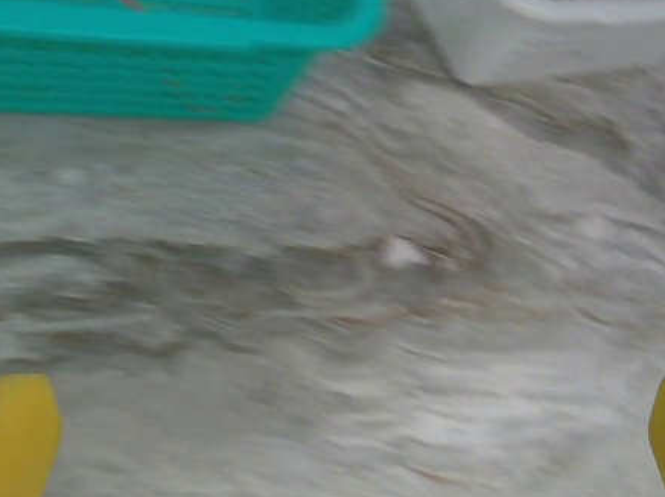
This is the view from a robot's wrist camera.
What planar nudge makes the fingers point straight at the teal basket seen at (218, 3) (millimetres)? Left by 89 mm, up by 11 mm.
In gripper-forward terms, how far away is the teal basket seen at (218, 3) from the tips (millimetres)? 336 mm.
